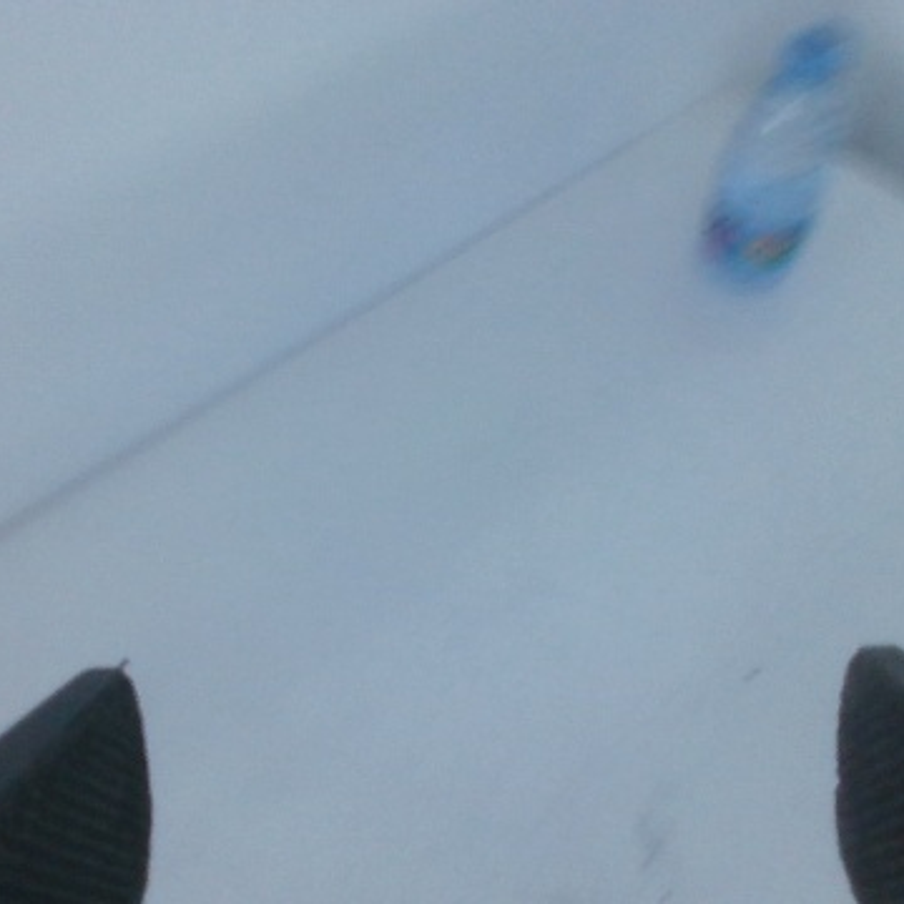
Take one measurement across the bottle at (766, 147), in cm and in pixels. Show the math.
Physical size ≈ 6.0 cm
Edges: (735, 135), (826, 170)
Size in pixels = √((826 − 735)² + (170 − 135)²) = 97 px
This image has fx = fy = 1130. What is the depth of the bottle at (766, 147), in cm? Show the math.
Depth = focal length × physical size / size in pixels = 1130 × 6.0 / 97 = 69.9 cm
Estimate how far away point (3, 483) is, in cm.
62.7
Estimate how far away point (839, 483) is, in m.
0.655
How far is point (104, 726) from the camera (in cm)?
10.5
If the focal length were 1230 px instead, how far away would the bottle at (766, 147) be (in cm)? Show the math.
Depth = focal length × physical size / size in pixels = 1230 × 6.0 / 97 = 76.1 cm
